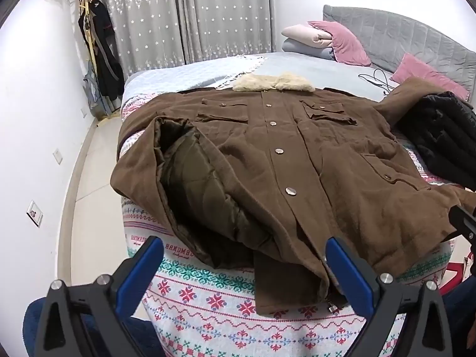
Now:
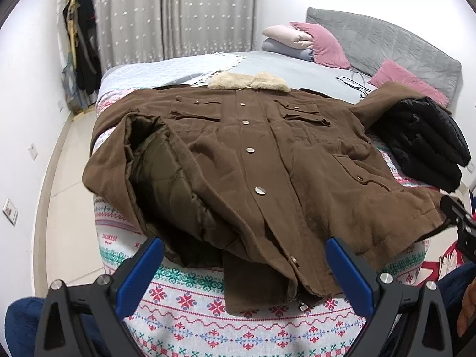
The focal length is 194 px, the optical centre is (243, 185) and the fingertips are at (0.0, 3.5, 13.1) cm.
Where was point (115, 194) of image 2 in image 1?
[145, 196]
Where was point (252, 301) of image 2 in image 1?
[283, 302]
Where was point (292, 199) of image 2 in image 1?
[322, 199]
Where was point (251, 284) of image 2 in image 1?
[282, 285]
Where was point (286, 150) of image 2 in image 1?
[314, 150]
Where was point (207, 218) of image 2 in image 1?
[241, 218]
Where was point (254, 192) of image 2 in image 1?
[285, 192]
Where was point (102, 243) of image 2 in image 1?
[130, 244]
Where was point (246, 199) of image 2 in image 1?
[277, 199]
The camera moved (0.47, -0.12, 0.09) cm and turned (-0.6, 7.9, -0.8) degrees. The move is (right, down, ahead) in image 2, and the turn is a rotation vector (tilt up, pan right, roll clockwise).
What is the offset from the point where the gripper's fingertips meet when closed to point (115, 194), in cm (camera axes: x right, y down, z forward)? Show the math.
Match in image 1: (145, 196)
Lens distortion: too large to triangulate
Depth ~ 15.6 cm
Right of the camera ~ -12.3 cm
Down from the camera ~ 0.9 cm
Offset = (right, down, depth) - fingertips = (-12.3, 0.9, 15.6) - (0.0, 3.5, 13.1) = (-12.3, -2.6, 2.5) cm
Between the fingers? no
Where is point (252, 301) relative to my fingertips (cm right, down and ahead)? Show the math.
Match in image 1: (283, 302)
Lens distortion: too large to triangulate
Depth ~ 14.6 cm
Right of the camera ~ 0.8 cm
Down from the camera ~ 10.1 cm
Offset = (right, down, depth) - fingertips = (0.8, 10.1, 14.6) - (0.0, 3.5, 13.1) = (0.8, 6.6, 1.5) cm
Between the fingers? no
